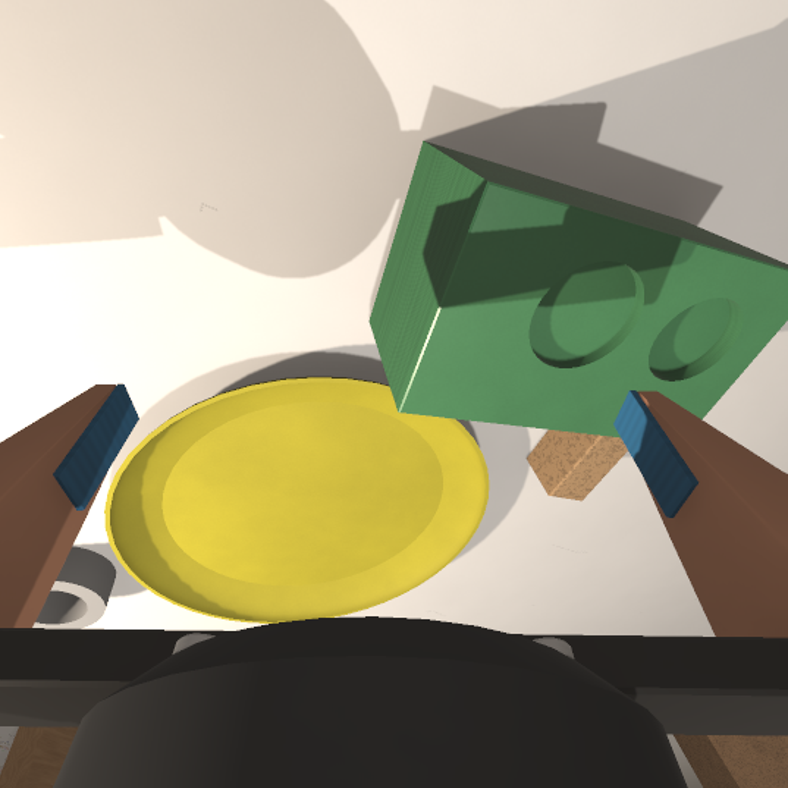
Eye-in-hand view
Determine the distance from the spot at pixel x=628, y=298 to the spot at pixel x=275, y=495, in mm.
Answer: 178
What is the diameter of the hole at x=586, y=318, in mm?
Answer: 34
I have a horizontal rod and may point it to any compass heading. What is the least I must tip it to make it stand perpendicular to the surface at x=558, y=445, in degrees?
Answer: 0
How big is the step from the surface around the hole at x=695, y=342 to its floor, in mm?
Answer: 5
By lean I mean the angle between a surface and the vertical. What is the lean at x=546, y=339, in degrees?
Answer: 90
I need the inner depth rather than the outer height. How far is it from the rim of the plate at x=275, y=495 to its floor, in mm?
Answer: 12
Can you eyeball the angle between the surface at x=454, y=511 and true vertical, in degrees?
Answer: 66
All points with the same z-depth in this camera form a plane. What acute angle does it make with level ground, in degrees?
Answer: 40
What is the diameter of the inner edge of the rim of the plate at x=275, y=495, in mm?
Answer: 183
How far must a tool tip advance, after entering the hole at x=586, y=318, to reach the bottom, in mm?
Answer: 4
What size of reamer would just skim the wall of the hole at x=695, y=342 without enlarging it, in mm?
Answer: 30
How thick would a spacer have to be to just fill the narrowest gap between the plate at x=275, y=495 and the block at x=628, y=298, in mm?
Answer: 19
